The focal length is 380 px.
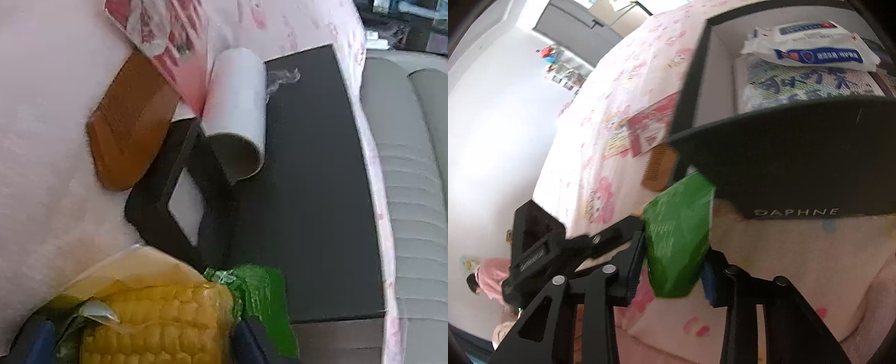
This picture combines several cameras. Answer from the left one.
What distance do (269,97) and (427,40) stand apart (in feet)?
7.457

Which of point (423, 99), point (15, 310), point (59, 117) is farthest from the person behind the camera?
point (423, 99)

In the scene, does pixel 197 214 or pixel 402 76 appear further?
pixel 402 76

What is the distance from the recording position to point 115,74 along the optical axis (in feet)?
0.481

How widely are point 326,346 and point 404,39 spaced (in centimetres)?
252.9

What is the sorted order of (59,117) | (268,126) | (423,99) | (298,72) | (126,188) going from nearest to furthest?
(59,117) < (126,188) < (268,126) < (298,72) < (423,99)

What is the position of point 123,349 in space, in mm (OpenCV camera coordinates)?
(-29, 50, 100)

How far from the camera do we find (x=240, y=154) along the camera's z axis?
0.746ft

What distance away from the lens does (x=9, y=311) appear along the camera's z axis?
0.279 ft

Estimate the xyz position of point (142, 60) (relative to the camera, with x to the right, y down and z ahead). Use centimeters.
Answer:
(-3.6, -5.7, 16.6)

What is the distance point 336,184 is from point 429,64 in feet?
4.753

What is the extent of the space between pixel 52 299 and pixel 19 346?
2.4 cm

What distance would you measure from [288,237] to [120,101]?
11.7cm

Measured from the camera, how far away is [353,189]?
0.692 ft

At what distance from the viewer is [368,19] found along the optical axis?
196.9 centimetres

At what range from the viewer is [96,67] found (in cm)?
13.6

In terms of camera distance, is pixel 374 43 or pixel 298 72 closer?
pixel 298 72

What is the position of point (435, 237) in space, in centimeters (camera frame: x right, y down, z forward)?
(59.2, 12.9, 91.0)

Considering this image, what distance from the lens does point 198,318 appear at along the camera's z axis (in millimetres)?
107

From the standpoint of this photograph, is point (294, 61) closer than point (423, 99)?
Yes

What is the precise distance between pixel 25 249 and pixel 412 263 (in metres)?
0.960

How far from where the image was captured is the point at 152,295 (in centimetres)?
11.1

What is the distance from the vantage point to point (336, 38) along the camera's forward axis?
101.1 centimetres
